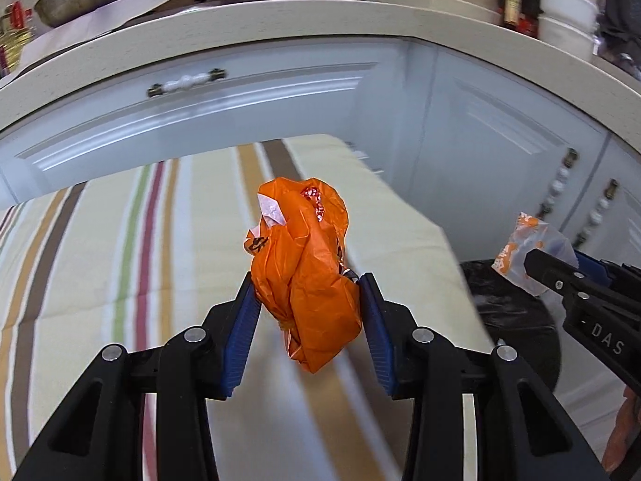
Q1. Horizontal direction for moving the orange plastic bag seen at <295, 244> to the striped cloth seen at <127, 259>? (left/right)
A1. Left.

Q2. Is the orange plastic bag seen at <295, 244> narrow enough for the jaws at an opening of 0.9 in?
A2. No.

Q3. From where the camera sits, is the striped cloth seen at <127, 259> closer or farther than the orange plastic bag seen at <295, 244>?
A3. Farther.

